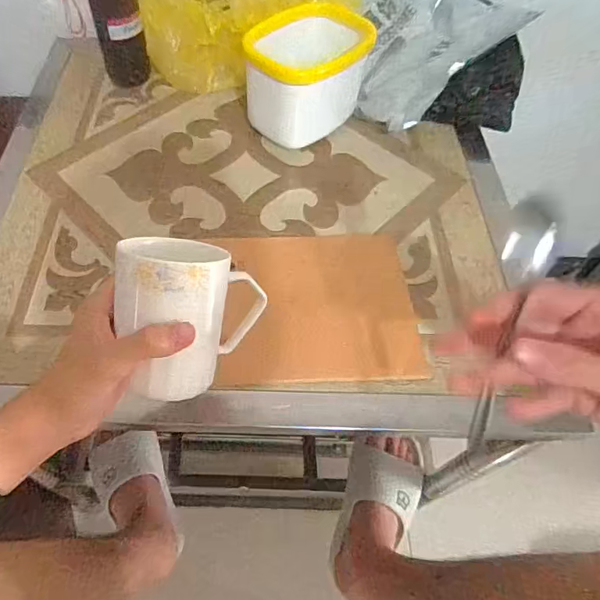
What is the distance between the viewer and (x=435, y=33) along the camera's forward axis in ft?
2.392

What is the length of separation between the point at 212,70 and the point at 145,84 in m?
0.101

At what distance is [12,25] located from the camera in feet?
2.612

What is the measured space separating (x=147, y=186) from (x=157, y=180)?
1.7cm

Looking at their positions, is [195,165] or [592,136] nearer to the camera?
[195,165]

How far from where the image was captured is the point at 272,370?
0.494 m

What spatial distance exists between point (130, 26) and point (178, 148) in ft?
0.628

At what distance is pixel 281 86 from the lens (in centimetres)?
57.4

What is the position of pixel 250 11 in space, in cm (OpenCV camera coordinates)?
(-7.6, -41.7, 66.7)

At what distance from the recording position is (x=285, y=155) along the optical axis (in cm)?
63.8

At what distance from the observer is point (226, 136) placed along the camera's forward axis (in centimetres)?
63.8

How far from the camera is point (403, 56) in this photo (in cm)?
73.3

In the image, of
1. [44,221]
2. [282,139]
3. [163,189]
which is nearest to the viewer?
[44,221]

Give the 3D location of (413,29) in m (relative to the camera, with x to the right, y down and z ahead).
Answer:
(0.169, -0.418, 0.745)

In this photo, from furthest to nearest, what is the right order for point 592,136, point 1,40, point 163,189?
point 592,136 → point 1,40 → point 163,189

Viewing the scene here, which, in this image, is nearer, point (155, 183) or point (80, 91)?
point (155, 183)

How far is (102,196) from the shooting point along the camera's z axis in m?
0.525

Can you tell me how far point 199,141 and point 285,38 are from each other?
0.550 ft

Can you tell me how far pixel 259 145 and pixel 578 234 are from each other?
42.10 inches

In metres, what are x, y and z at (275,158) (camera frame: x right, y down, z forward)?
(-0.038, -0.192, 0.633)

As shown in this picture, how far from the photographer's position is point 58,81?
25.85 inches

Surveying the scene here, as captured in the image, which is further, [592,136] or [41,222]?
[592,136]

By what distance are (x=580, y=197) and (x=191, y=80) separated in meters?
1.106
